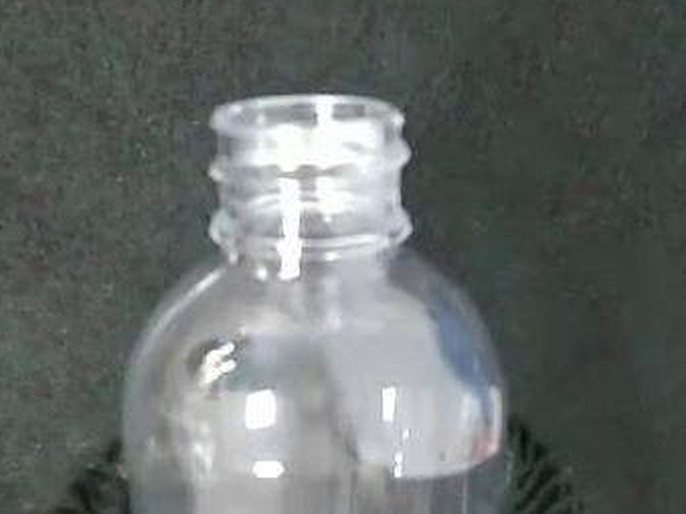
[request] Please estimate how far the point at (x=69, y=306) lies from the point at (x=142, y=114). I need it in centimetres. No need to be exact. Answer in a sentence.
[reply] The segment joining the point at (x=69, y=306) and the point at (x=142, y=114) has a length of 4 centimetres.
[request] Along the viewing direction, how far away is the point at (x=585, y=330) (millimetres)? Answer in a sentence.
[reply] The camera sees the point at (x=585, y=330) at a depth of 191 millimetres.
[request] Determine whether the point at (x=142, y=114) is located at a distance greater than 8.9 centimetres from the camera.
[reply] Yes.
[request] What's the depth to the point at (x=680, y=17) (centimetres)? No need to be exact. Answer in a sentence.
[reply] Relative to the camera, the point at (x=680, y=17) sits at a depth of 19 centimetres.
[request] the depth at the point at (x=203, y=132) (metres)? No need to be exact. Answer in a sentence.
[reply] The camera sees the point at (x=203, y=132) at a depth of 0.18 metres.
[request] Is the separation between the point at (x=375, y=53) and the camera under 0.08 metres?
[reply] No.
